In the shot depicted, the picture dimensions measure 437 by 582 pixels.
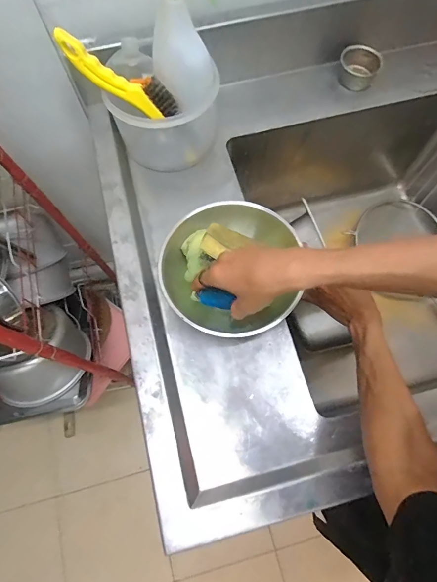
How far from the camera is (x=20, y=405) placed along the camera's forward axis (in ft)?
2.830

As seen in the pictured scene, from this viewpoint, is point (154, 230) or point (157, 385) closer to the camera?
point (157, 385)

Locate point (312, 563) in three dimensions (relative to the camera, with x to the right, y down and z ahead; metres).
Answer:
(0.305, 0.886, 1.145)

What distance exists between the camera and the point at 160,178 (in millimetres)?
617

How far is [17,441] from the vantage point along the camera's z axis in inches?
58.43

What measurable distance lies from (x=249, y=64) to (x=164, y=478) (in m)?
0.910

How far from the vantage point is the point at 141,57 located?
0.562 metres

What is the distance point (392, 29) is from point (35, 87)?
0.706m

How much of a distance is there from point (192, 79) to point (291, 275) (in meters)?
0.391

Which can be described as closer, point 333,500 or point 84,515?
point 333,500

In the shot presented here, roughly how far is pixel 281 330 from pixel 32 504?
1430mm

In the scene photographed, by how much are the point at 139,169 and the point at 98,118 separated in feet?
0.536

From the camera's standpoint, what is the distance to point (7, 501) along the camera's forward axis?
1354 mm

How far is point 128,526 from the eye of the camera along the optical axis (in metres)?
1.469

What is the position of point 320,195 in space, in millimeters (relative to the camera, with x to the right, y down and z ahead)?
(274, -257, 954)

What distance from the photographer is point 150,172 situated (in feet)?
2.002

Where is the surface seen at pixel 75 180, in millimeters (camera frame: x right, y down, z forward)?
(-374, -291, 926)

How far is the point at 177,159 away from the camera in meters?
0.618

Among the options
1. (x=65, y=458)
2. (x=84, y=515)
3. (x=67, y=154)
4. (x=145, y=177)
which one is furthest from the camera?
(x=84, y=515)

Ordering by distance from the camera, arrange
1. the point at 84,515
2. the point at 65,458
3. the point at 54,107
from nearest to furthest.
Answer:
the point at 54,107
the point at 65,458
the point at 84,515

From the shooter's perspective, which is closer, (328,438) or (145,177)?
(328,438)

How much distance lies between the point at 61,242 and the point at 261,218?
702mm

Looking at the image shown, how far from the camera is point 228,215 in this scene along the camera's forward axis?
0.525 m
